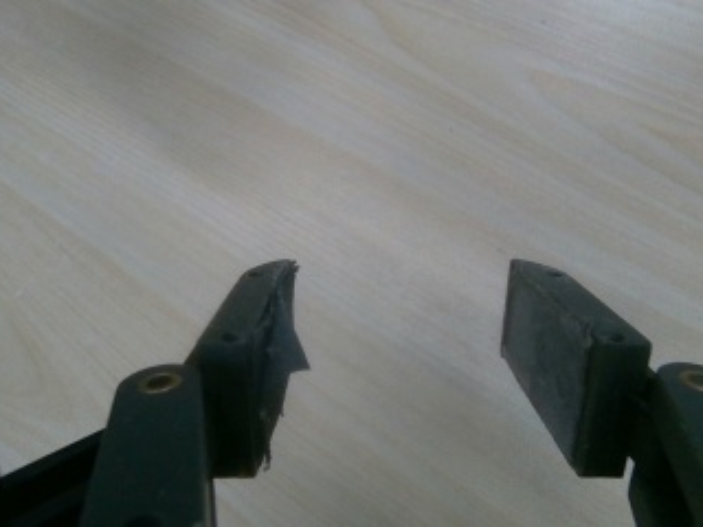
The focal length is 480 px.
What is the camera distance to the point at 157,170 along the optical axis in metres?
0.191

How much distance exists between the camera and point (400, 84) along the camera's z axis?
18.8 cm

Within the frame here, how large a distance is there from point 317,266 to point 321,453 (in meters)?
0.062

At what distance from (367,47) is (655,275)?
0.452ft

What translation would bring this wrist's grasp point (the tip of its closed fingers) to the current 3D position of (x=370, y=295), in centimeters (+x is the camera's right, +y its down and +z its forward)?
(-0.3, 0.4, 5.1)

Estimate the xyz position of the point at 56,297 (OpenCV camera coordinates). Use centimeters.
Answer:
(-11.1, 1.3, 17.9)

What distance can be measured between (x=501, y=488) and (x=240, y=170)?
14.2cm

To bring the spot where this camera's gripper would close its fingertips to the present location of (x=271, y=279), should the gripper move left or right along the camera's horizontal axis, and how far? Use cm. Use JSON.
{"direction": "left", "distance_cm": 2.5}

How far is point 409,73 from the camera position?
18.9 centimetres

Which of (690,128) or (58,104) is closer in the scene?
(690,128)

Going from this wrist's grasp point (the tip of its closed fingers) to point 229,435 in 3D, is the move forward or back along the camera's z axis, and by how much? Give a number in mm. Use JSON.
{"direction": "back", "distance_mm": 39}

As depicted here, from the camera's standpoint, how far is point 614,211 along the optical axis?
161mm

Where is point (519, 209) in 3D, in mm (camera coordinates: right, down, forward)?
(59, -19, 166)

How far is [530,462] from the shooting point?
14.1 cm

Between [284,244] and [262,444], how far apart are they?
0.338ft

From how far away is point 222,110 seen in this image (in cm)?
19.6

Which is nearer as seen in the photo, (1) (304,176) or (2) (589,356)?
(2) (589,356)

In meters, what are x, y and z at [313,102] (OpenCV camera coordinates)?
(-0.015, -0.065, 0.191)

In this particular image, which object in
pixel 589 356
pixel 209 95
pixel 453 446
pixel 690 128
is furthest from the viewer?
pixel 209 95

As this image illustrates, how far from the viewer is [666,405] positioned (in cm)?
6.4

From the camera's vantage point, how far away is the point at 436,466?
0.144m

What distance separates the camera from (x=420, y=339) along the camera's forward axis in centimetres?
15.6

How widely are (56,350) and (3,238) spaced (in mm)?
56

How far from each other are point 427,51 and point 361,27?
0.031 meters

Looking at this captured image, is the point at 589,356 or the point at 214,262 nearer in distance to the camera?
the point at 589,356

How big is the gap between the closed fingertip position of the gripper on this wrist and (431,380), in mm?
53

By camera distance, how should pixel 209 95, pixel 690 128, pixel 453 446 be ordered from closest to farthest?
pixel 453 446 → pixel 690 128 → pixel 209 95
